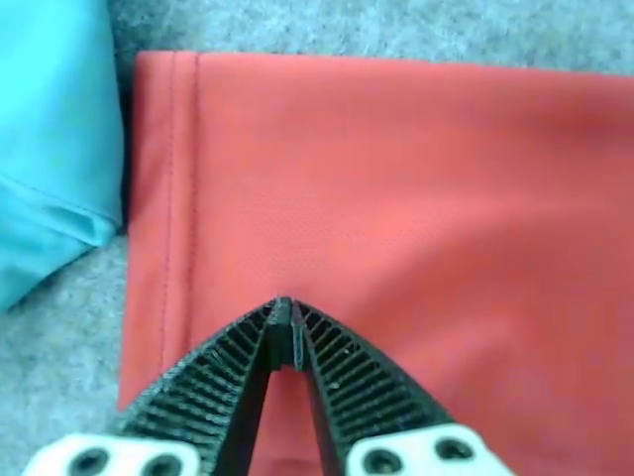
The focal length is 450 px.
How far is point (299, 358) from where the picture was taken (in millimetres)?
110

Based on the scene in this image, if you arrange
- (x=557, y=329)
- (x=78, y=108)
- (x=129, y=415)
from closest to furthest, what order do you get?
(x=129, y=415)
(x=78, y=108)
(x=557, y=329)

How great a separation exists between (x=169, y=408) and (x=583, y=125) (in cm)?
12.8

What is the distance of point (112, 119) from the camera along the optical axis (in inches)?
4.46

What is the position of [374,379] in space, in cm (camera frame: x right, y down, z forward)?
(1.4, 3.0, 9.3)

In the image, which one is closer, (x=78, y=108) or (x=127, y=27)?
(x=78, y=108)

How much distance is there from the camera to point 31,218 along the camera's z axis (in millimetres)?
125

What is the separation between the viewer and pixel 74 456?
0.07m

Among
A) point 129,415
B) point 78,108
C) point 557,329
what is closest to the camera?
point 129,415

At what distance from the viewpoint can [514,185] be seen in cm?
12.7

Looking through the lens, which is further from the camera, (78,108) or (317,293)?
(317,293)

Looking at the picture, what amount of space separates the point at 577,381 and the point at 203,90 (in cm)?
13.3

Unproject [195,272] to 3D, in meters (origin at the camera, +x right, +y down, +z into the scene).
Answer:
(-0.032, 0.011, 0.128)

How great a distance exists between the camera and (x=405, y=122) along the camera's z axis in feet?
0.42

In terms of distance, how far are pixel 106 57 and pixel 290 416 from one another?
0.345 ft

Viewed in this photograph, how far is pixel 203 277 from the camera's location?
0.13 m

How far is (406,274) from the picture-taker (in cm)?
12.6

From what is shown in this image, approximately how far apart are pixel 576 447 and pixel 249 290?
0.332 ft

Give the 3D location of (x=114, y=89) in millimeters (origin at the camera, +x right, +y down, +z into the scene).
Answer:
(-48, -36, 114)

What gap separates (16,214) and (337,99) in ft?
0.31

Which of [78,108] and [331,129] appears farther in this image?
[331,129]

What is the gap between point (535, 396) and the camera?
12.6 cm

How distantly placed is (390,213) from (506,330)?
0.05m
